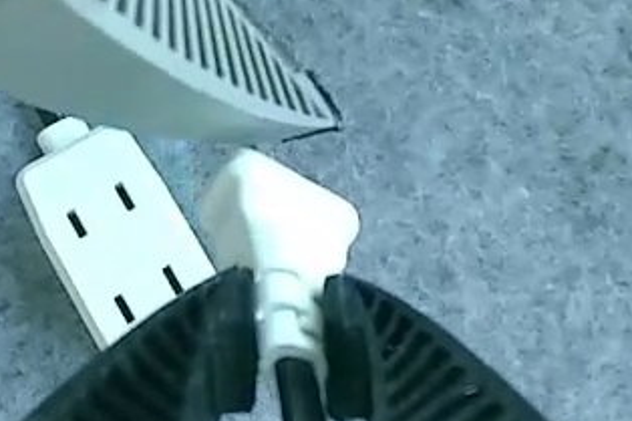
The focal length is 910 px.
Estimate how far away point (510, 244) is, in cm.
22.8
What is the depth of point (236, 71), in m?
0.141
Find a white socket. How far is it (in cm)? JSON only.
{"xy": [107, 238], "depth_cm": 19.4}
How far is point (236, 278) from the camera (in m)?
0.124
